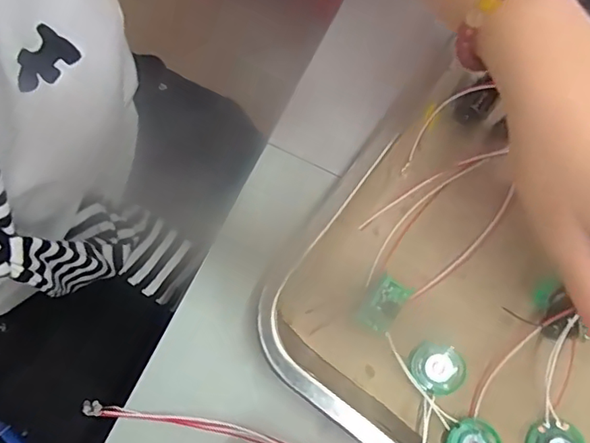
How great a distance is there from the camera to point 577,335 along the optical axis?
285mm

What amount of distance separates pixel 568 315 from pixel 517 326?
1.01 inches

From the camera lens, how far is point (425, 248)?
0.999 feet

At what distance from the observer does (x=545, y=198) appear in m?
0.225

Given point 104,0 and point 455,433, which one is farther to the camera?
point 455,433

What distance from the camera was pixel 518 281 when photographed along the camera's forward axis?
0.956 ft

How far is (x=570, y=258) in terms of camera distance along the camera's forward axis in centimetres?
23.0

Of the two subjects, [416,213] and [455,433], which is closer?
[455,433]

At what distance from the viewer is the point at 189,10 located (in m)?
1.222

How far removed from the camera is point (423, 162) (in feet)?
1.039

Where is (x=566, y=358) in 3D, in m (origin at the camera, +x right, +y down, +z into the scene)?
(0.147, 0.074, 0.287)

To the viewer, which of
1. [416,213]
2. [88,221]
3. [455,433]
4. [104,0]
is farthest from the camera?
[88,221]

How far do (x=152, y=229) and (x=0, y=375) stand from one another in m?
0.181

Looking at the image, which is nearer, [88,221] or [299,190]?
[299,190]

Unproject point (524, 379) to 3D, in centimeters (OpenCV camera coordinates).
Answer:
(12.4, 8.5, 28.6)

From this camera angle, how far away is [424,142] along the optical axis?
316mm

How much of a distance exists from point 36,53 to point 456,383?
264mm

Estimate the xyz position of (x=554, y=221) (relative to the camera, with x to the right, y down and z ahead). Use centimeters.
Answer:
(11.1, 0.0, 22.7)

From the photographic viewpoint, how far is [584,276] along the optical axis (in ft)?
0.756

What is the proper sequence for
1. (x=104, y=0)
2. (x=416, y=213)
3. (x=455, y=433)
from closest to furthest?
(x=104, y=0) → (x=455, y=433) → (x=416, y=213)

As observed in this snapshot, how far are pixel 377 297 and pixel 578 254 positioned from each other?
101 millimetres

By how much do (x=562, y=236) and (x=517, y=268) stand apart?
0.068m
